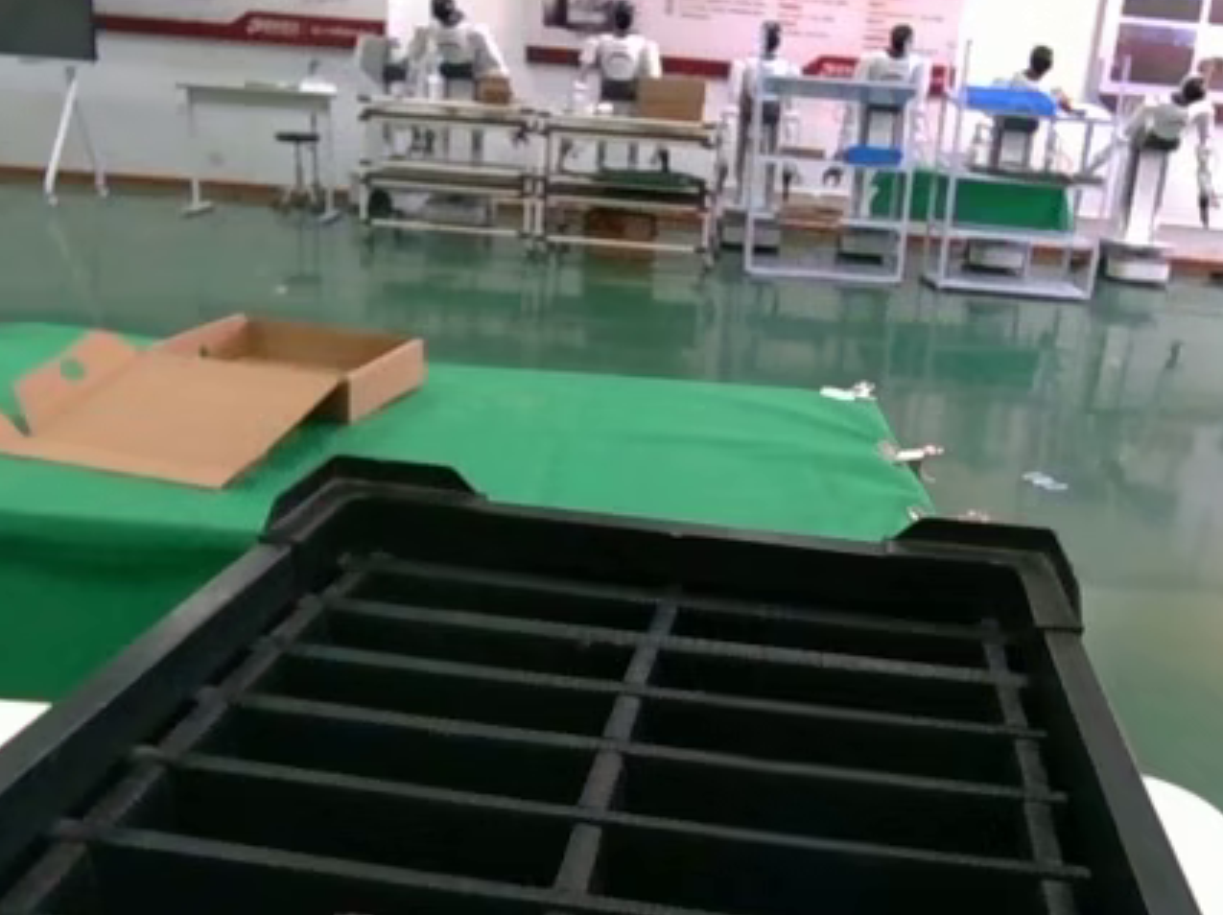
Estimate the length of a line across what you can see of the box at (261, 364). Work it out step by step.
Real size: about 28.1 cm
Edges: (161, 352), (421, 384)
Size in the image = sqrt((421 - 161)^2 + (384 - 352)^2) = 262 px
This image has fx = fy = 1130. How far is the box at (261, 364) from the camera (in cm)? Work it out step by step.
Depth = focal length * real size / size in the image = 1130 * 28.1 / 262 = 121.2 cm
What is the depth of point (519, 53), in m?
7.379
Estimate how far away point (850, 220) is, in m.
6.621
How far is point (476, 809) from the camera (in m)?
0.341
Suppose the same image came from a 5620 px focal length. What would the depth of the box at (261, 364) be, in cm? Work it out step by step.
Depth = focal length * real size / size in the image = 5620 * 28.1 / 262 = 602.8 cm
